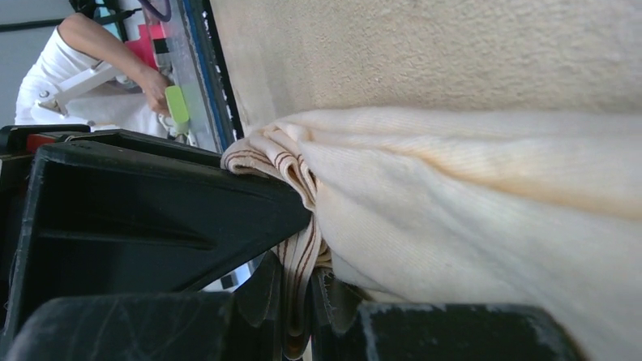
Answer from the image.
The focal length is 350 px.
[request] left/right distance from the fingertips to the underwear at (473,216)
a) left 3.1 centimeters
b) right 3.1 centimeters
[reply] b)
